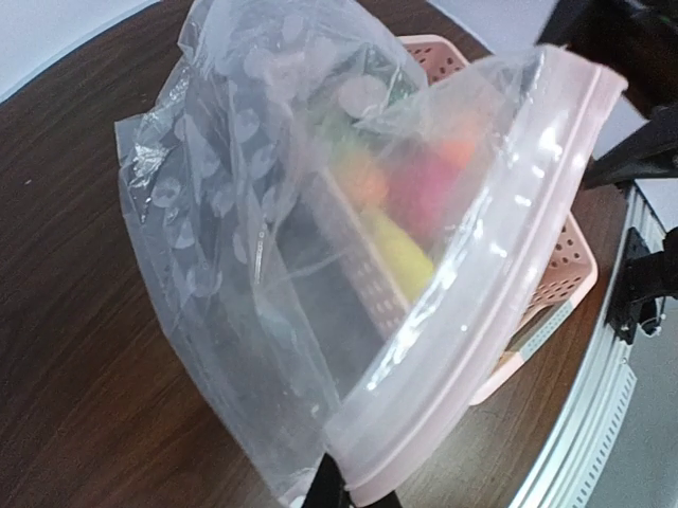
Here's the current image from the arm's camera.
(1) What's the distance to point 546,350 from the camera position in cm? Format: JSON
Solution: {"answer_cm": 34.4}
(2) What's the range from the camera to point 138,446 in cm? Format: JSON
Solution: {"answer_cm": 21.7}
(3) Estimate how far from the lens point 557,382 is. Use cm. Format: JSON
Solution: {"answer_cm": 33.9}
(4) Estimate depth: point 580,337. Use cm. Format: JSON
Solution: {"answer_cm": 36.7}
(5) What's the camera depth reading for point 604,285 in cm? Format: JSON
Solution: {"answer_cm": 40.5}
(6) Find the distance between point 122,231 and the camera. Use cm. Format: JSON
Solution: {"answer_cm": 25.6}
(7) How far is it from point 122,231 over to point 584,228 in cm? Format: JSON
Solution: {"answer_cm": 54.2}
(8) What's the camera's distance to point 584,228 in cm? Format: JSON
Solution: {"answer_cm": 42.0}
